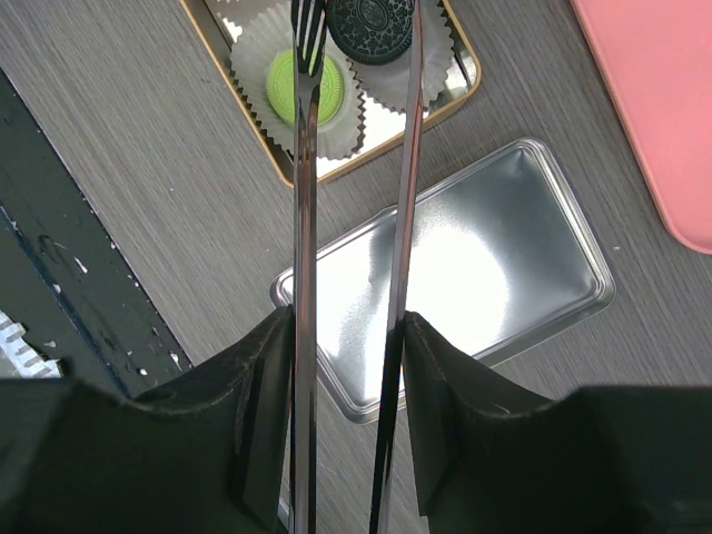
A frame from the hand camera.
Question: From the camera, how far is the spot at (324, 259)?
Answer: 11.3 inches.

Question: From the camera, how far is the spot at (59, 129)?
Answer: 11.3 inches.

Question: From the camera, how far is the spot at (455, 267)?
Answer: 11.0 inches.

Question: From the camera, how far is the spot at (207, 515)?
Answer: 2.6 inches.

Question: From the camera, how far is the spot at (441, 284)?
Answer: 11.1 inches.

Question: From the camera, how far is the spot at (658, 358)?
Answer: 11.0 inches.

